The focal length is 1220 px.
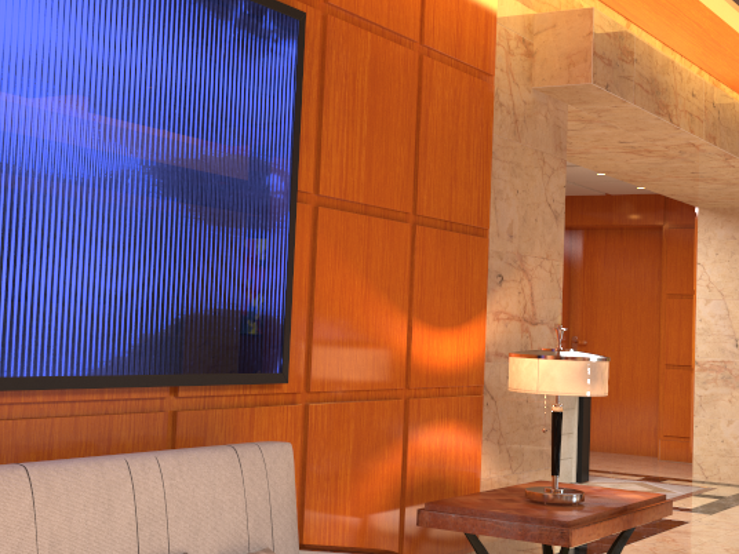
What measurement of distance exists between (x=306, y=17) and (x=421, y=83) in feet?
3.12

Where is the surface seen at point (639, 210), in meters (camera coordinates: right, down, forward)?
(3.14, -0.78, 14.21)

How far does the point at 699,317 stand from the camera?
12.4 metres

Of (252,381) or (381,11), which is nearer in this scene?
(252,381)

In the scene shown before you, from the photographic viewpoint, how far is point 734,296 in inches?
483

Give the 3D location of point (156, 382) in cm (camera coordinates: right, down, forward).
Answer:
(-71, 35, 408)

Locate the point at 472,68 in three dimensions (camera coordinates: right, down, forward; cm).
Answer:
(52, -106, 615)

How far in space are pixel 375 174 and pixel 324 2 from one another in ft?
2.59

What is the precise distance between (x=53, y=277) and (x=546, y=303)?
386 cm

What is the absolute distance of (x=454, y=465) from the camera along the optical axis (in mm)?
5987

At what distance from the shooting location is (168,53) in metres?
4.11

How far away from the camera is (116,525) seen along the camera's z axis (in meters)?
3.60

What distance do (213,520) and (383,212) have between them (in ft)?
6.28

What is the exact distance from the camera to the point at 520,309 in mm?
6713

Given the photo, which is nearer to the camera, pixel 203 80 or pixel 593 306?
pixel 203 80

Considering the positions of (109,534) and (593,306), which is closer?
(109,534)

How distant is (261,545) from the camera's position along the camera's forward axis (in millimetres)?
4146

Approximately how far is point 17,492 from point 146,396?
0.85 meters

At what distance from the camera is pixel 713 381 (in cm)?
1233

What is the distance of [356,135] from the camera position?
17.1ft

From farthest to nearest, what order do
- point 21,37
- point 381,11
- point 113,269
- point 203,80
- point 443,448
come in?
point 443,448, point 381,11, point 203,80, point 113,269, point 21,37

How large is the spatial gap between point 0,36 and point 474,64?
3.09 meters

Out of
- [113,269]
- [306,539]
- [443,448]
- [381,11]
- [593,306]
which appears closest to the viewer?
[113,269]
